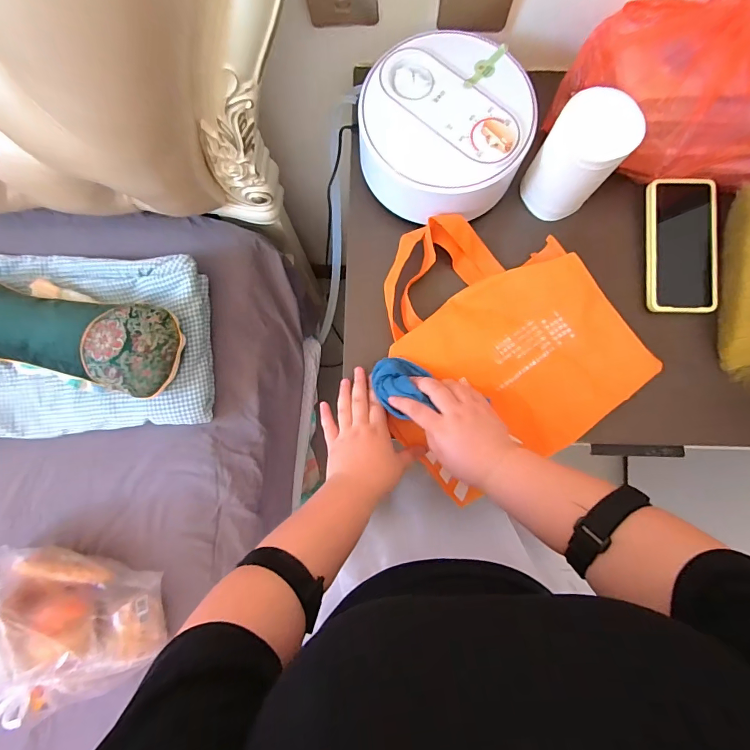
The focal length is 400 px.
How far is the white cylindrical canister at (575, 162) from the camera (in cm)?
46.5
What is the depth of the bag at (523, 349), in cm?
48.9
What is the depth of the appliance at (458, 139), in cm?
47.9
